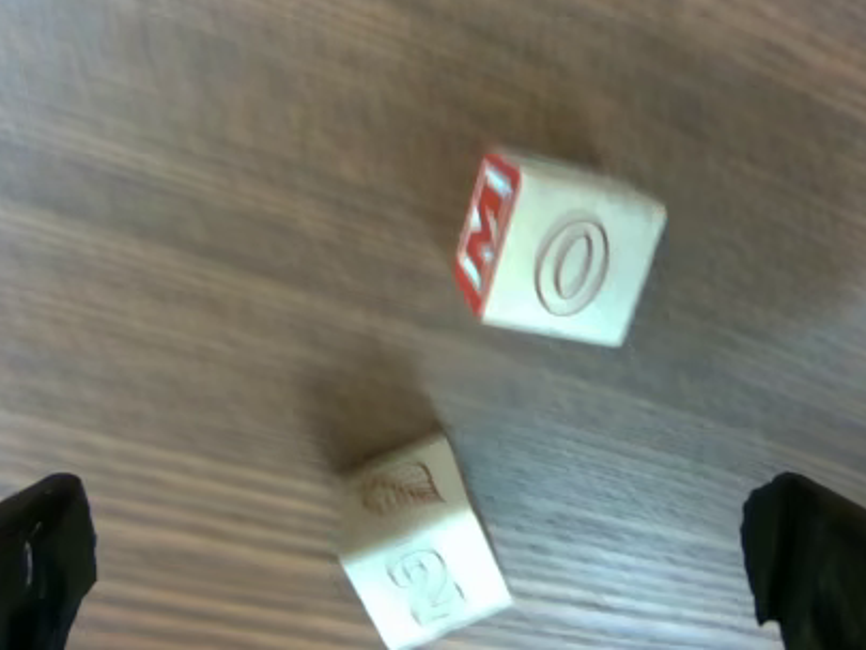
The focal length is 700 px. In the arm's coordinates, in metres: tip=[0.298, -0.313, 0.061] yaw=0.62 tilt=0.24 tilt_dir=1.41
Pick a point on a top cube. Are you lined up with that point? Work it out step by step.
Top cube: pixel (561, 236)
Spot straight below the gripper: (375, 327)
Gap right in the image ≈ 0.032 m
Gap up in the image ≈ 0.029 m
Image right, in the arm's axes = (cos(yaw), sin(yaw)) = (cos(0.62), sin(0.62)) = (0.814, 0.581)
Image up, in the arm's axes = (-sin(yaw), cos(yaw)) = (-0.581, 0.814)
Move = gap right × image right + gap up × image up = 0.032 × (0.814, 0.581) + 0.029 × (-0.581, 0.814) = (0.009, 0.042) m
New position = tip + move = (0.298, -0.313) + (0.009, 0.042) = (0.307, -0.271) m
Length of the move = √(0.009² + 0.042²) = 0.043 m
Lined up (within 0.02 m)? 0.043 ≥ 0.02, so no
